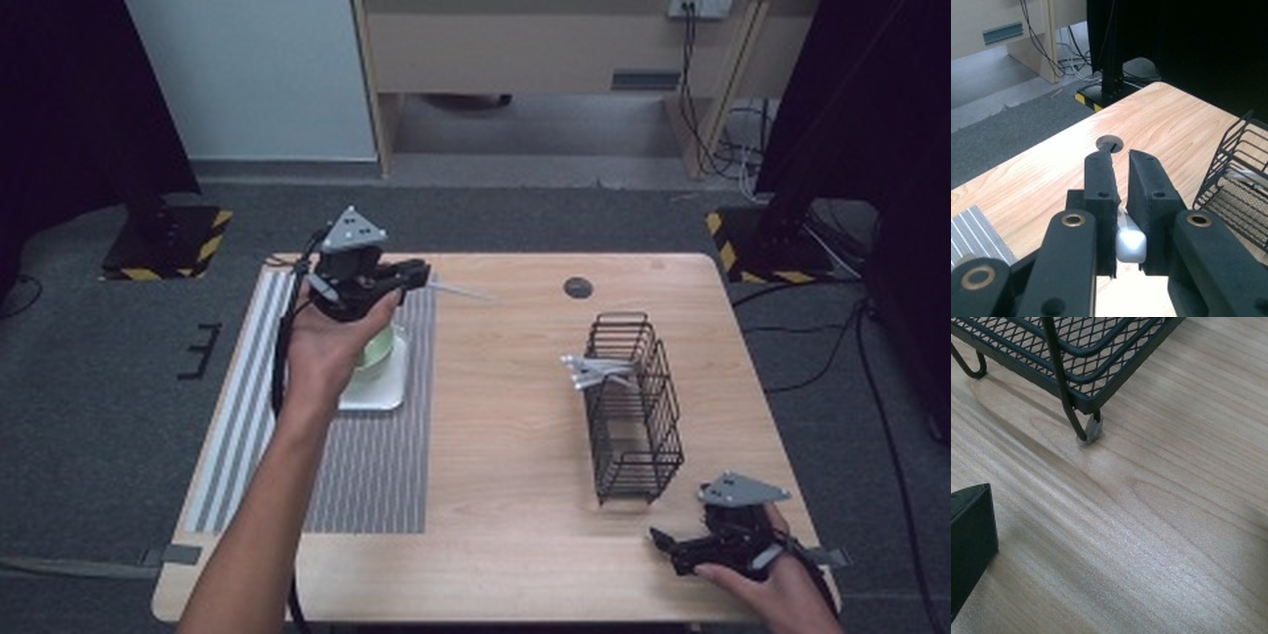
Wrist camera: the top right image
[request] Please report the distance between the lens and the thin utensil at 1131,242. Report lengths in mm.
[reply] About 80 mm.
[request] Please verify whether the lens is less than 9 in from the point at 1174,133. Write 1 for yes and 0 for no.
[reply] 0
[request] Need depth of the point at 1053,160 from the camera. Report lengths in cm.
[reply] Estimated at 47.8 cm.
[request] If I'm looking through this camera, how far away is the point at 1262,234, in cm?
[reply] Around 39.8 cm.
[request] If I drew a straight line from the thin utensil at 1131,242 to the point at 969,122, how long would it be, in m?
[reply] The distance is about 1.610 m.
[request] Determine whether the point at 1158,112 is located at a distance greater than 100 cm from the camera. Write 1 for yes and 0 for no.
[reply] 0
